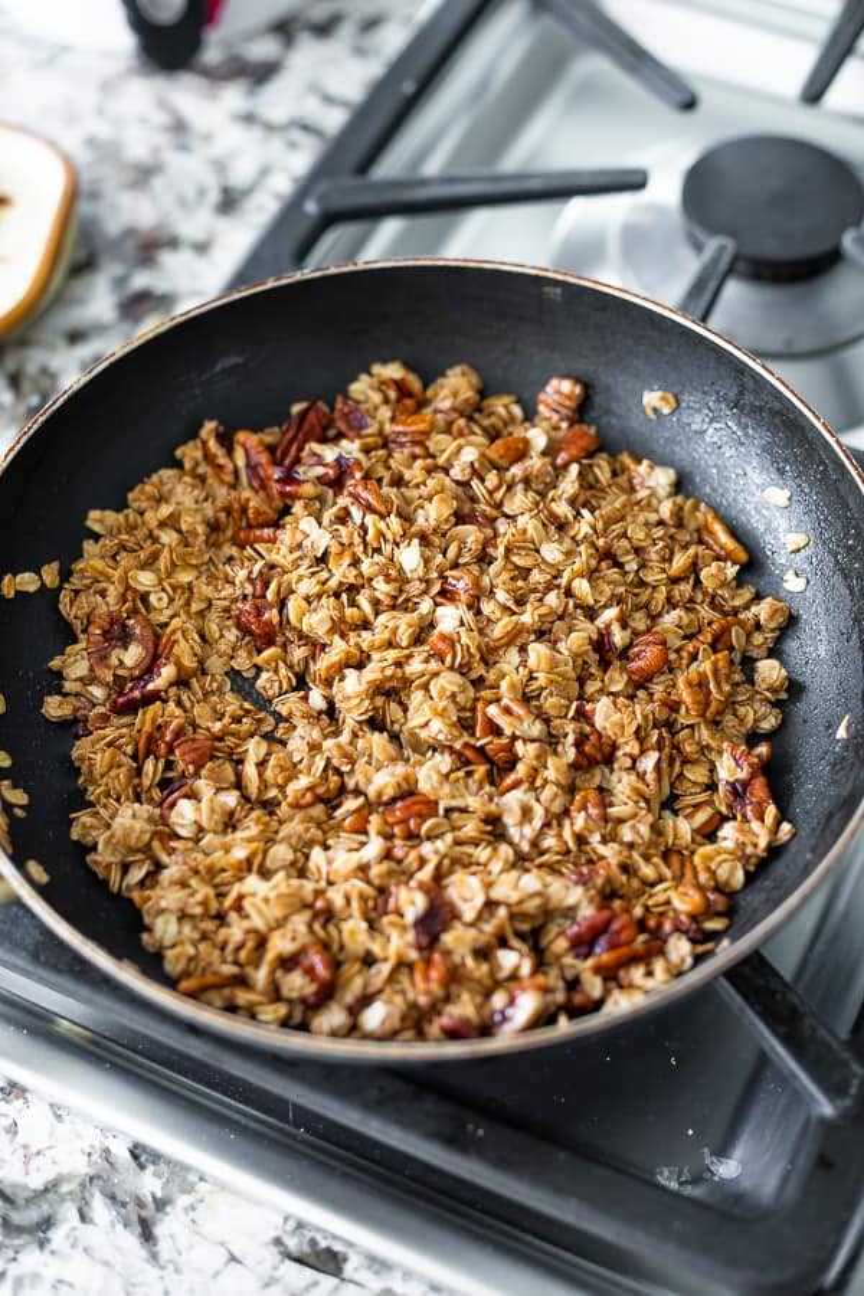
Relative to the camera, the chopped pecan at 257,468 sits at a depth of 25.1 inches.
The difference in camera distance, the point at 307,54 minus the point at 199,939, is 10.3 inches.
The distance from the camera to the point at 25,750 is 23.0 inches.
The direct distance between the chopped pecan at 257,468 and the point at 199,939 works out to 6.4 inches.
